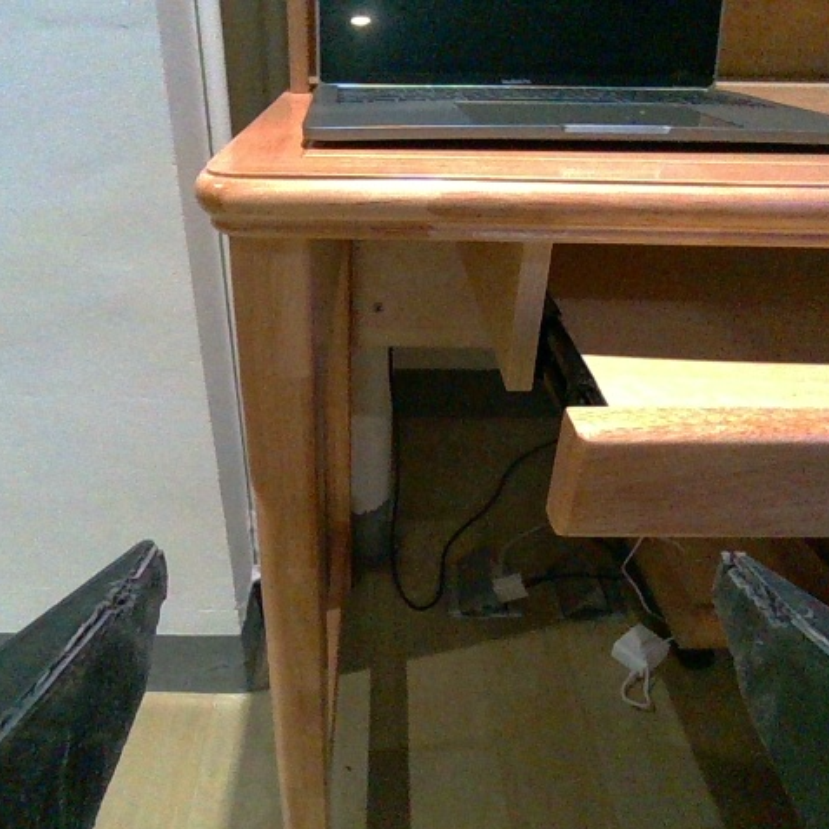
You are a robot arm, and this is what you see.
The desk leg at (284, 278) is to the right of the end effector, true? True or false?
False.
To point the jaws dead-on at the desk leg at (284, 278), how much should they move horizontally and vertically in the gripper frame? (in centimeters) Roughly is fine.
Left by 5 centimeters, down by 3 centimeters.
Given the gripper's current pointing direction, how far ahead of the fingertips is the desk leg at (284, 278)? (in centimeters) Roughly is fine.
About 24 centimeters.
